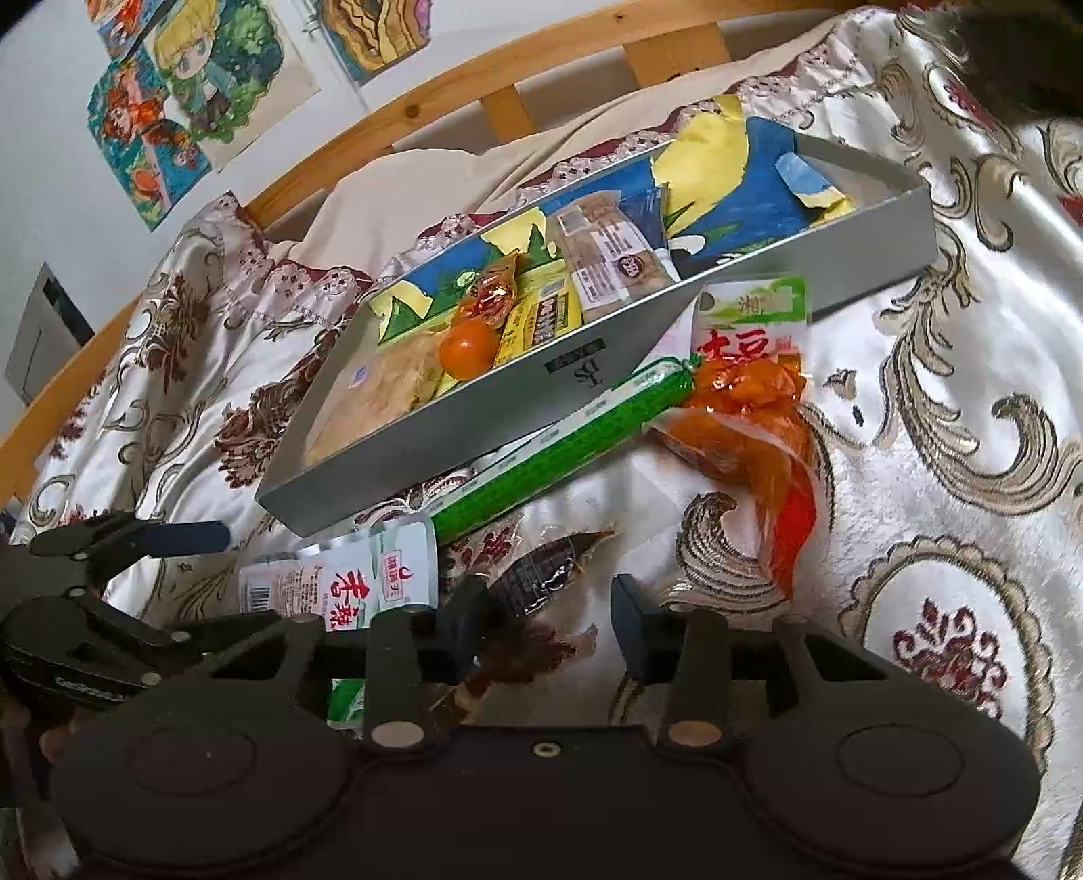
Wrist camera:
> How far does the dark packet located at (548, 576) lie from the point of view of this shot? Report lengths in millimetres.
Approximately 164 millimetres.
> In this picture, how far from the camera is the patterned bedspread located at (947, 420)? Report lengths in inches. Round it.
Approximately 5 inches.
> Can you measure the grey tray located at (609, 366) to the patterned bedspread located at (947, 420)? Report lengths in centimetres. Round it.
Approximately 13 centimetres.
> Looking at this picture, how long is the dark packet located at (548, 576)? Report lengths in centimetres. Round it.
Approximately 4 centimetres.
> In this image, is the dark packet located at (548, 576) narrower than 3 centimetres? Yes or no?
Yes.
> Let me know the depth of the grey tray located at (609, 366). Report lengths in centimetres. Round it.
Approximately 19 centimetres.
